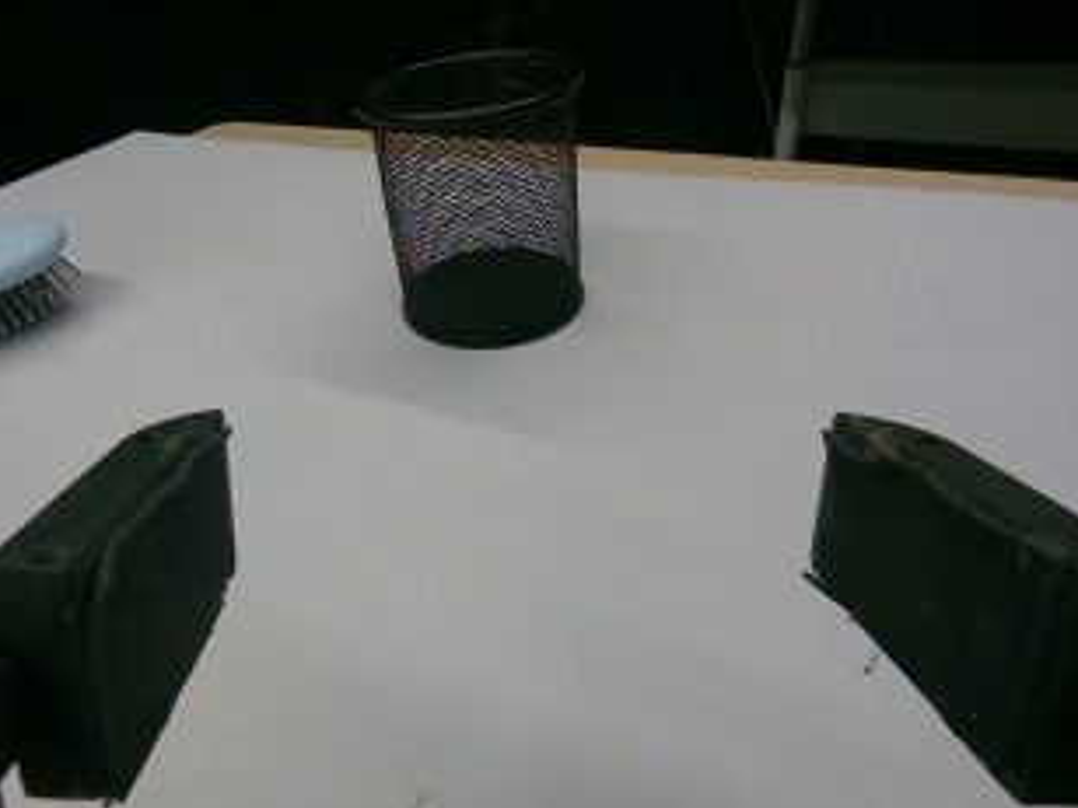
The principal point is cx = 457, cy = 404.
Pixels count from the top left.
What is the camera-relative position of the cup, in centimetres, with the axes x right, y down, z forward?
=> (0.3, -9.8, 25.9)
